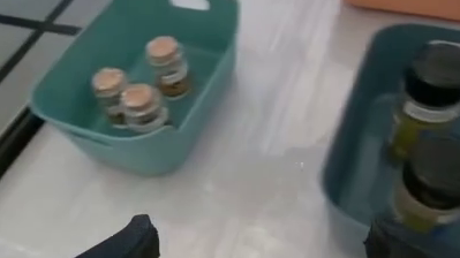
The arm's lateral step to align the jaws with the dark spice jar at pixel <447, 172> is 5 inches right.
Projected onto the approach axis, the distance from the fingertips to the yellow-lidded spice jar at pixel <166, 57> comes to 11 inches.
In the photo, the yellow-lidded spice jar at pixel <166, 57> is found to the left of the gripper.
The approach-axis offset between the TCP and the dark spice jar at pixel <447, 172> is 4 inches.
